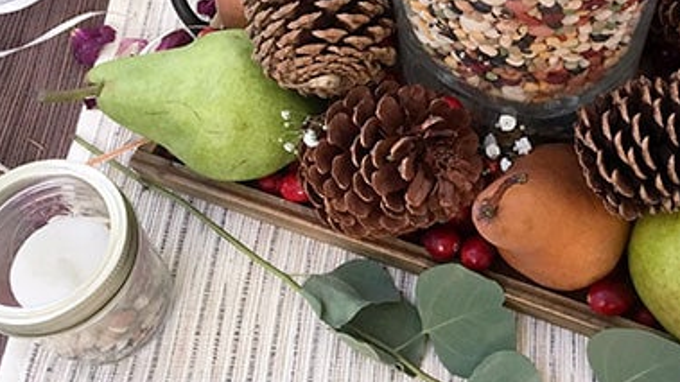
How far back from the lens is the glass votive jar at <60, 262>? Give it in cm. Around 57.0 cm.
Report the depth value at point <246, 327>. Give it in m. Around 0.596 m.
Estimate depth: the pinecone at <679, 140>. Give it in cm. Around 54.1 cm.
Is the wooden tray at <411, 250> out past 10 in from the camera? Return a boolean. True
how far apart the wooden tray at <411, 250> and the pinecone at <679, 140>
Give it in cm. Around 12.6 cm.
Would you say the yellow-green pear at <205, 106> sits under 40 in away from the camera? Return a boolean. True
